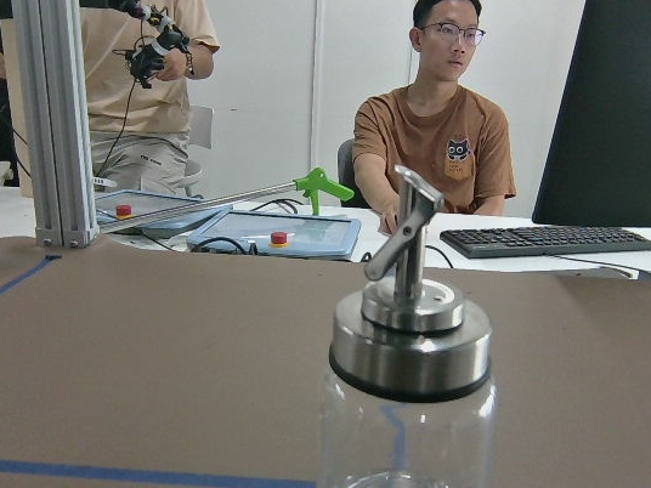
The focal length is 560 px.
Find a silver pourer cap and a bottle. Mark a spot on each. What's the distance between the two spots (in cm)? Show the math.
Silver pourer cap: at (409, 339), depth: about 16.0 cm
Bottle: at (407, 414), depth: about 15.6 cm
Offset in the image plane: about 2.0 cm
Depth offset = 16.0 - 15.6 = 0.4 cm
Straight-line distance = sqrt(offset in the image plane^2 + depth offset^2) = sqrt(2.0^2 + 0.4^2) = 2.0 cm
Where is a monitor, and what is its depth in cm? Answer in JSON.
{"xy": [650, 119], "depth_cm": 77.0}
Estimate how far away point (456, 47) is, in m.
1.517
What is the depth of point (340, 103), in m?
2.513
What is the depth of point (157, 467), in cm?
34.3
